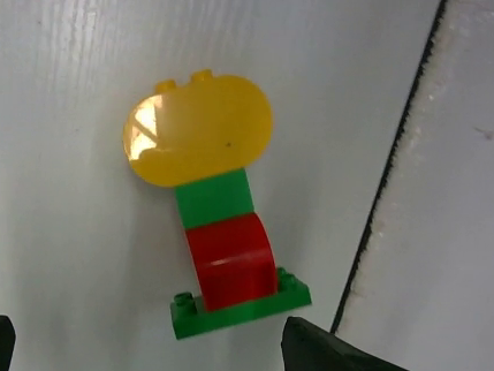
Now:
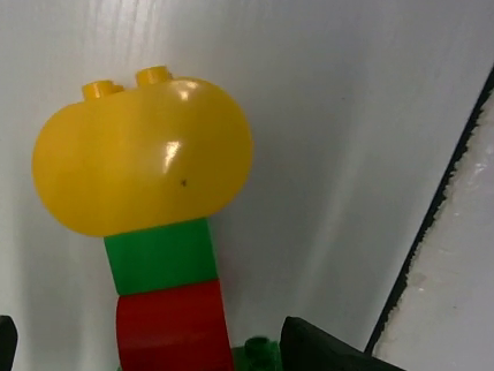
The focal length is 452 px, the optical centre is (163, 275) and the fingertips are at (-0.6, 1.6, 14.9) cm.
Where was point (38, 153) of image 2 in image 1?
[127, 130]
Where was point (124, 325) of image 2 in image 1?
[195, 245]
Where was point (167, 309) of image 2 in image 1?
[224, 232]
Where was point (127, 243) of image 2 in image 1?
[192, 189]
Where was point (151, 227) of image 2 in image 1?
[208, 176]
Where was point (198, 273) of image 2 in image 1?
[241, 208]
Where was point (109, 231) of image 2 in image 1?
[181, 181]
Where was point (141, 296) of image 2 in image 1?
[205, 227]
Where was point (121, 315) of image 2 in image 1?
[192, 242]
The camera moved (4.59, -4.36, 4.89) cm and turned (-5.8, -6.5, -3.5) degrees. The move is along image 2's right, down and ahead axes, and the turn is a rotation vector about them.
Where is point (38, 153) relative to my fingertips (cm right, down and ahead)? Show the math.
Same point in image 1: (127, 130)
Lens distortion: small
Without the rotation = (127, 130) rotated by (5.8, 6.5, 3.5) degrees = (189, 77)
Parallax in x = 189 - 38 = 151 px
Pixels from centre = 189 - 163 = 26 px
Depth = (focal length * move right - pixels from centre * move ahead) / parallax = (452 * 4.59 - 26 * 4.89) / 151 = (2074.68 - 127.14) / 151 = 1947.54 / 151 = 12.9 cm
Right of the camera = (x - centre x) * depth / focal length = (38 - 163) * 12.9 / 452 = -3.6 cm
Down from the camera = (y - centre y) * depth / focal length = (153 - 275) * 12.9 / 452 = -3.5 cm
Offset = (right, down, depth) - fingertips = (-3.6, -3.5, 12.9) - (-0.6, 1.6, 14.9) = (-3.0, -5.1, -2.0) cm
Between the fingers? no
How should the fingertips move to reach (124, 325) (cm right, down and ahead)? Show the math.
Same point in image 1: (195, 245)
Lens distortion: small
Without the rotation = (195, 245) rotated by (5.8, 6.5, 3.5) degrees = (251, 201)
Parallax in x = 251 - 124 = 127 px
Pixels from centre = 251 - 163 = 88 px
Depth = (focal length * move right - pixels from centre * move ahead) / parallax = (452 * 4.59 - 88 * 4.89) / 127 = (2074.68 - 430.32) / 127 = 1644.36 / 127 = 12.9 cm
Right of the camera = (x - centre x) * depth / focal length = (124 - 163) * 12.9 / 452 = -1.1 cm
Down from the camera = (y - centre y) * depth / focal length = (325 - 275) * 12.9 / 452 = 1.4 cm
Offset = (right, down, depth) - fingertips = (-1.1, 1.4, 12.9) - (-0.6, 1.6, 14.9) = (-0.5, -0.2, -2.0) cm
Between the fingers? maybe
